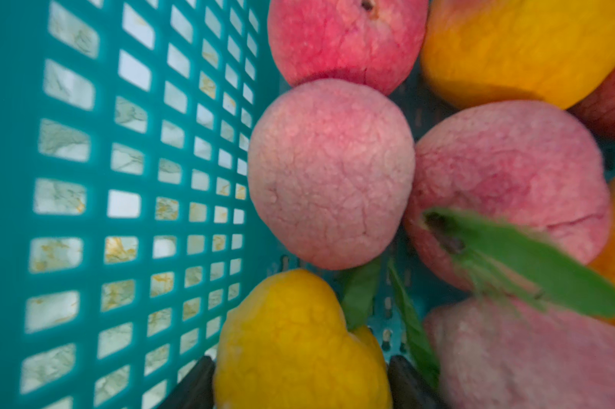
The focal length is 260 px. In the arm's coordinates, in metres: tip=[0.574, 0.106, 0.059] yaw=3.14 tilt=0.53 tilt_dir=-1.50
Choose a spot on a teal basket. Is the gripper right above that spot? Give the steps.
Teal basket: pixel (94, 241)
Where the gripper would land: (297, 370)
Gap right in the picture ≈ -0.044 m
Gap up in the picture ≈ 0.045 m
Picture right, in the arm's axes = (cos(yaw), sin(yaw)) = (cos(3.14), sin(3.14)) = (-1.000, 0.002)
Picture up, in the arm's axes = (-sin(yaw), cos(yaw)) = (-0.002, -1.000)
Move = gap right × picture right + gap up × picture up = -0.044 × (-1.000, 0.002) + 0.045 × (-0.002, -1.000) = (0.044, -0.045) m
Goal = tip + move = (0.574, 0.106) + (0.044, -0.045) = (0.618, 0.061) m
Length of the move = √(0.044² + (-0.045)²) = 0.063 m
Lined up (within 0.02 m)? 0.063 ≥ 0.02, so no
